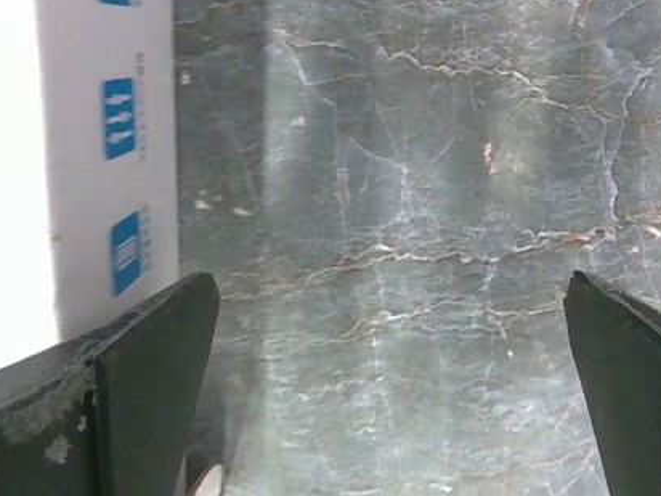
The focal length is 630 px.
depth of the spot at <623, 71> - 5.7 inches.
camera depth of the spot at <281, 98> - 6.2 inches.
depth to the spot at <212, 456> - 7.7 inches.
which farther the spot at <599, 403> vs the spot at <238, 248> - The spot at <238, 248>.
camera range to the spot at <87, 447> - 3.8 inches.
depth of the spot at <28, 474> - 3.2 inches.
